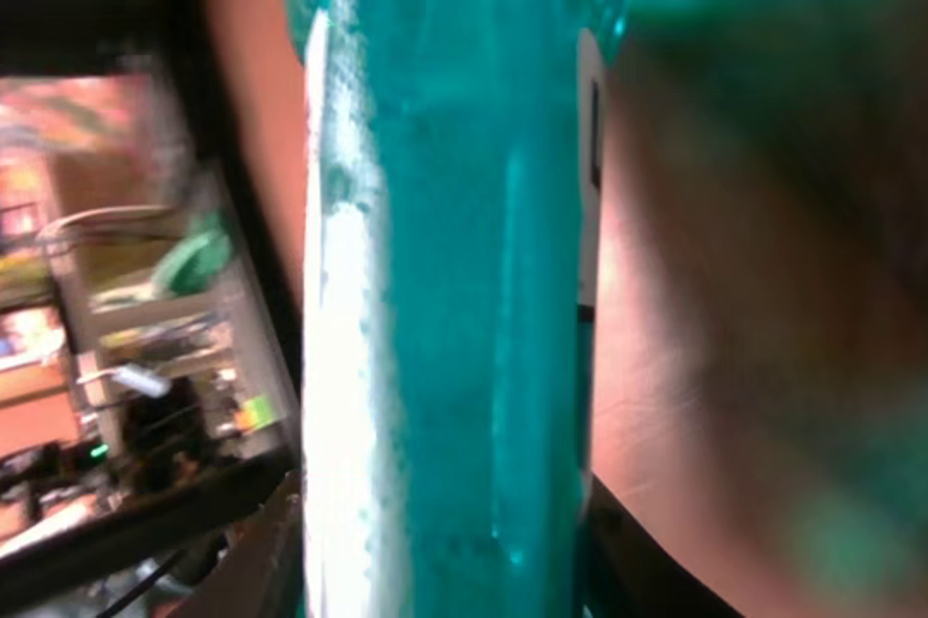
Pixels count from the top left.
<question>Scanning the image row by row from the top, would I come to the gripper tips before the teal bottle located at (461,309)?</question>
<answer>No.</answer>
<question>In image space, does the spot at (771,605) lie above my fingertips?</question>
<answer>No.</answer>
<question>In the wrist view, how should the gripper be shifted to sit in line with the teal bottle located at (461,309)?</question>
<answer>5mm to the right, then 46mm up.</answer>
